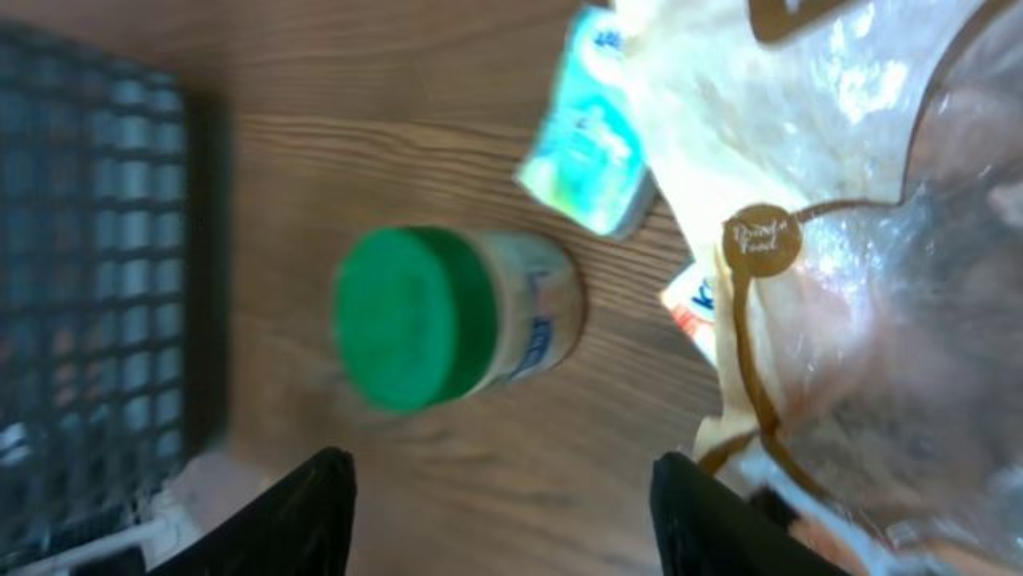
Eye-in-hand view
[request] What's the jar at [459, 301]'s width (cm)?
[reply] 5.7
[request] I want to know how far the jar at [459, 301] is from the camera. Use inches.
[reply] 6.6
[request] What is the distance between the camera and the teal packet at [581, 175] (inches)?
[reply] 7.7
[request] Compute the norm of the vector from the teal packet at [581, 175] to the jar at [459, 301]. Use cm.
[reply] 7.0
